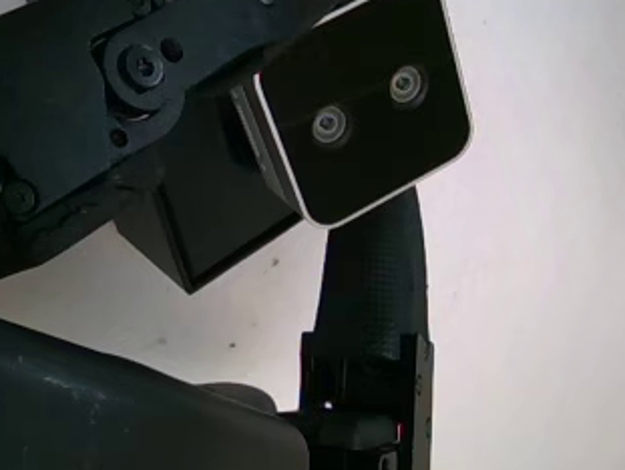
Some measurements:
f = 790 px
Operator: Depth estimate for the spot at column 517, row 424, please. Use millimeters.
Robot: 462 mm, roughly.
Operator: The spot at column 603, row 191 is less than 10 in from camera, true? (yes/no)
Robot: No
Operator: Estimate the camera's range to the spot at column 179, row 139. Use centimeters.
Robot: 16.8 cm, roughly.
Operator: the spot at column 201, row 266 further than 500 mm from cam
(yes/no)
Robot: No
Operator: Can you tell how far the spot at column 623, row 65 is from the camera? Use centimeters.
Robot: I'd say 36.3 cm.
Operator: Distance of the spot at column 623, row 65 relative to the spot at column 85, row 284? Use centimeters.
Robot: It's about 26.6 cm.
